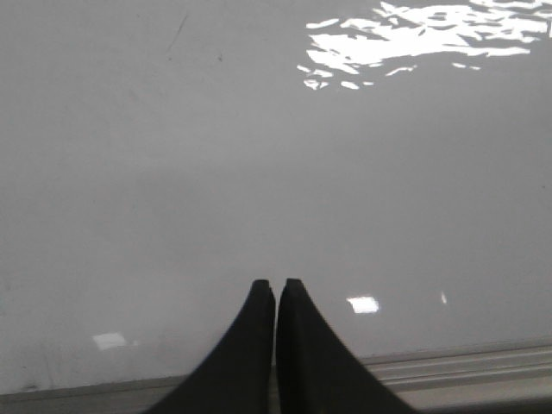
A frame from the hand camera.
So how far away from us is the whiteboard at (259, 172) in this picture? The camera is 16.0 cm from the whiteboard at (259, 172).
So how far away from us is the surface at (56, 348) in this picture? The camera is 15.3 cm from the surface at (56, 348).
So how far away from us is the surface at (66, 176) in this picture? The camera is 16.5 cm from the surface at (66, 176).
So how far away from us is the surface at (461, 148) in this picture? The camera is 15.6 cm from the surface at (461, 148).
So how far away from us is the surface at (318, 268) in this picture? The camera is 15.1 cm from the surface at (318, 268).
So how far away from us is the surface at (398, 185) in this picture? The camera is 15.5 cm from the surface at (398, 185).
